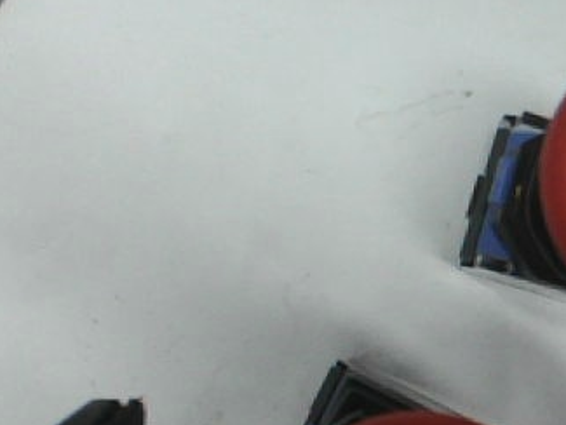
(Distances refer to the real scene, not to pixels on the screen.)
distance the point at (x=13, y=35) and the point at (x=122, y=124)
About 2.8 cm.
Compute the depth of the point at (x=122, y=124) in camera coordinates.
Close to 18.0 cm.
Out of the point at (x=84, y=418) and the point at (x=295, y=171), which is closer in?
Closer: the point at (x=84, y=418)
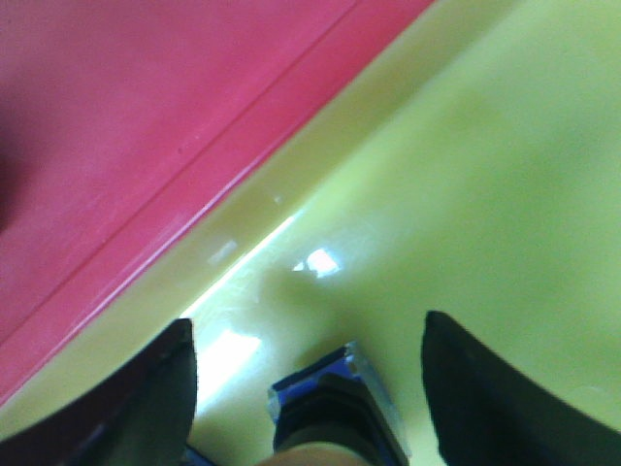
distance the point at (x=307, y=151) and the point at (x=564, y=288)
About 9.0 cm.
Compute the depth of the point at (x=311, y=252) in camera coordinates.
Close to 16.0 cm.
